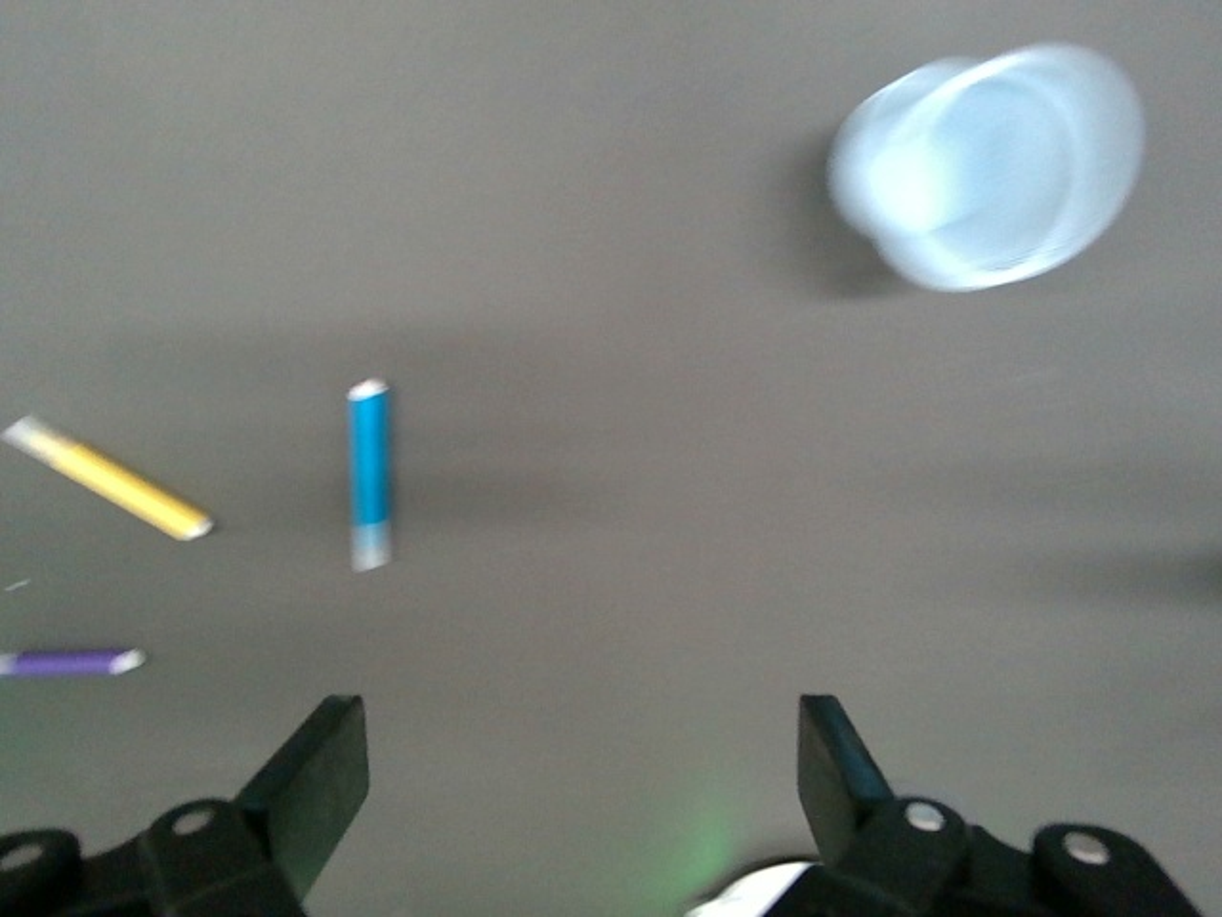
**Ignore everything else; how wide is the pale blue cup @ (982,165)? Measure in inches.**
approximately 6.2 inches

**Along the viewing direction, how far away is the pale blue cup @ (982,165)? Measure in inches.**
approximately 14.4 inches

